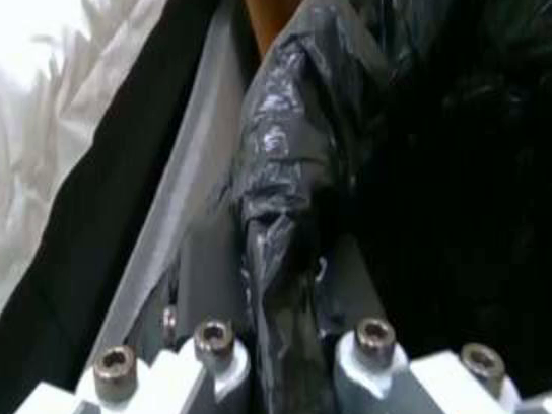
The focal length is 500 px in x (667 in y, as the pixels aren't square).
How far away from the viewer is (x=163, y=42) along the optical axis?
2.558ft

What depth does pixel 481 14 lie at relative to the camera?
6.50 inches

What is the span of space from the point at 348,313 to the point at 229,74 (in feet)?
2.729

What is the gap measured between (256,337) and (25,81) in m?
0.366

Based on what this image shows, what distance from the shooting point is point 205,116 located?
2.519 ft

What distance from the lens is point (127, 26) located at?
585mm

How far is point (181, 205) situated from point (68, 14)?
9.27 inches

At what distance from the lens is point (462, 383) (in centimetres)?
8.4

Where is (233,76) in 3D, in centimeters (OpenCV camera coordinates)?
(-8.2, -18.6, 93.7)

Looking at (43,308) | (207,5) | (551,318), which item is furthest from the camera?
(207,5)

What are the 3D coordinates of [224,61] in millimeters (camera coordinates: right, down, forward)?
(-96, -201, 905)

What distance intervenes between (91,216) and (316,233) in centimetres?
47.1

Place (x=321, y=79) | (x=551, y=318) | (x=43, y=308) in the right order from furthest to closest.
(x=43, y=308) > (x=551, y=318) > (x=321, y=79)

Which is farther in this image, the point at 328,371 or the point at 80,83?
the point at 80,83

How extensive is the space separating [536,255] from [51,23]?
0.413 meters

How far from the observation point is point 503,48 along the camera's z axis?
0.556ft

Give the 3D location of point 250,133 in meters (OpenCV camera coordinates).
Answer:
(-0.007, -0.015, 0.131)

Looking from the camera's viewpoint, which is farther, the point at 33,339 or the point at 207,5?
the point at 207,5

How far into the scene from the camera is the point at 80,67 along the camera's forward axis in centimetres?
47.2

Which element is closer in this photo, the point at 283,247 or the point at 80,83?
the point at 283,247

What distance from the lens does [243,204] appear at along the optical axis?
12.0 cm

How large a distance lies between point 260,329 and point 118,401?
1.19 inches

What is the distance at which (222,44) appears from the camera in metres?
0.953
